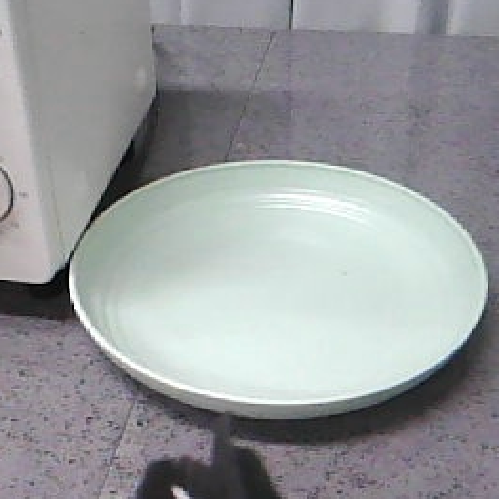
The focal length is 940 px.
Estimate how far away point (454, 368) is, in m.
0.423
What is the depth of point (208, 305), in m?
0.460
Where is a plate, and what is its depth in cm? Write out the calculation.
Position in the image: (256, 288)
Endpoints: (71, 289), (486, 289)
Apparent span = 486 − 71 = 415 px
Physical span ≈ 18.9 cm
Depth = focal length × physical span ÷ apparent span = 940 × 18.9 ÷ 415 = 42.8 cm
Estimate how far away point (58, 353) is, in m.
0.442
